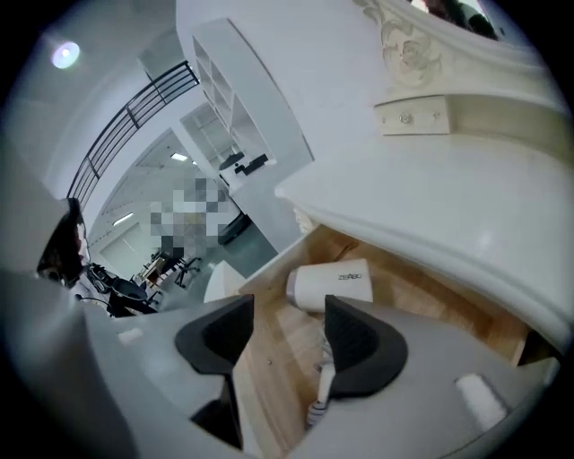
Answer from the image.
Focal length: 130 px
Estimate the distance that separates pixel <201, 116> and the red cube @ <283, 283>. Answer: The camera can't see the red cube from here.
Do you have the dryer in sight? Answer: Yep.
